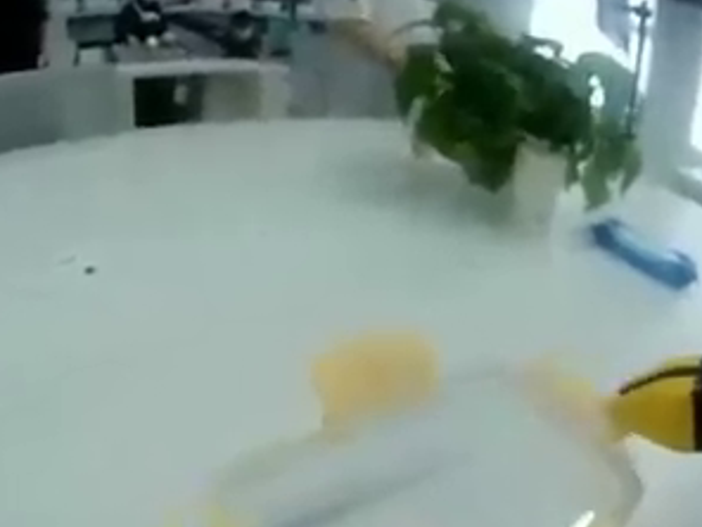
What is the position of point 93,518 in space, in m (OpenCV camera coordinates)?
(-0.123, 0.124, 0.200)

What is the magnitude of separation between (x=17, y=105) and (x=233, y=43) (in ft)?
12.845

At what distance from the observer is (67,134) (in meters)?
0.877

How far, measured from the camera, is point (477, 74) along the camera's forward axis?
59.2cm

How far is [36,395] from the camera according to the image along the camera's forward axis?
0.886ft

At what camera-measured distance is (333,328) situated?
39.0 cm

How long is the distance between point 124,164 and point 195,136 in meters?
0.247

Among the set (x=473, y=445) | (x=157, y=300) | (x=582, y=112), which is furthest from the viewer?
(x=582, y=112)

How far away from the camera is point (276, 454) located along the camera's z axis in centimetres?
25.6

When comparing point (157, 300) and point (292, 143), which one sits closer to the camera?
point (157, 300)

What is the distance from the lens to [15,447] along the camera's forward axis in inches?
8.94

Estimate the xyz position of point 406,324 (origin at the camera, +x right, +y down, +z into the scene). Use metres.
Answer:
(0.046, 0.048, 0.414)

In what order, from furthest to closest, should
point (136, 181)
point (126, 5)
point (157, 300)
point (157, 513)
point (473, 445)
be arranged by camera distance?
point (126, 5) > point (136, 181) > point (157, 300) > point (473, 445) > point (157, 513)

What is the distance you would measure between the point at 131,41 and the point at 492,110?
4127 mm

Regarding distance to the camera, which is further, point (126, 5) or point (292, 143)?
point (126, 5)

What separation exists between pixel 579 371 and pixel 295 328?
0.243 metres

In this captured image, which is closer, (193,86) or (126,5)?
(193,86)

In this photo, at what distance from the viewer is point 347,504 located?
0.231 metres

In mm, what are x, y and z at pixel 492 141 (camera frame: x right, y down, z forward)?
(185, -159, 620)

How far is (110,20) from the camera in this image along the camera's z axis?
150.92 inches

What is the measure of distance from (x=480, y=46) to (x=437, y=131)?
0.457 ft

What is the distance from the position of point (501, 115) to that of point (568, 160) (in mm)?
115

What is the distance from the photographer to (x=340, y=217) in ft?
2.046
